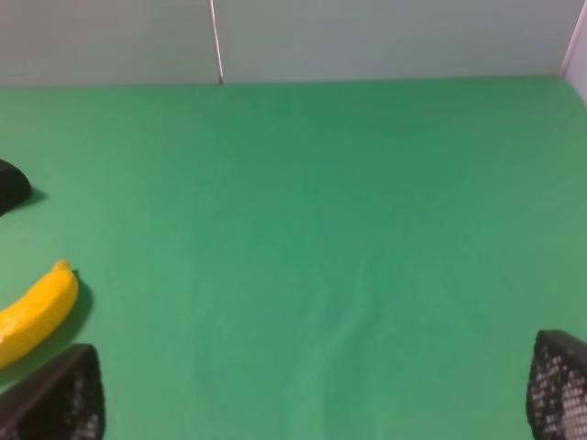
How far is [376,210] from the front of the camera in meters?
0.535

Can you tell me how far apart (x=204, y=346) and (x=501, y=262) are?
26.2 centimetres

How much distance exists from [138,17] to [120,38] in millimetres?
36

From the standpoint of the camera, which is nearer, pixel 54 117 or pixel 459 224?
pixel 459 224

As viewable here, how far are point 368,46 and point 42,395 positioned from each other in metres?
0.647

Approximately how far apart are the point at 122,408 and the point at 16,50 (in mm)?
481

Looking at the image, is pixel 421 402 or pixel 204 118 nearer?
pixel 421 402

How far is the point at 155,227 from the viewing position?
52.0 centimetres

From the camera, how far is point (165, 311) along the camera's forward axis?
452 mm

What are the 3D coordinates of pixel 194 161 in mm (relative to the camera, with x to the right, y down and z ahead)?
(-106, -63, 589)

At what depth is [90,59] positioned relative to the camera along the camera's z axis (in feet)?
2.230

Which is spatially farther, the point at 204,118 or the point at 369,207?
the point at 204,118

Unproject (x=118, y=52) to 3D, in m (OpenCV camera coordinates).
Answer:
(-0.211, -0.203, 0.675)

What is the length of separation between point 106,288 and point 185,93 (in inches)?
11.93

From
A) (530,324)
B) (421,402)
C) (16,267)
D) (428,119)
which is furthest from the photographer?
(428,119)

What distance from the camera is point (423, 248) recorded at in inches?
19.66

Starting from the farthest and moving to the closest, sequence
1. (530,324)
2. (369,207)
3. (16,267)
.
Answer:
(369,207) > (16,267) > (530,324)

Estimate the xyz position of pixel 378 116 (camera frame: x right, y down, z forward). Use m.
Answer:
(0.096, -0.121, 0.647)

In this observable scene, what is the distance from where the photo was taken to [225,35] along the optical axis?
663 mm

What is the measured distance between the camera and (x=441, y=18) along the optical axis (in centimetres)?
65.8

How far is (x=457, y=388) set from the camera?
0.401 meters

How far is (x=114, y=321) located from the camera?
17.52 inches

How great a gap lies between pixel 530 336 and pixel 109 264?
350 millimetres
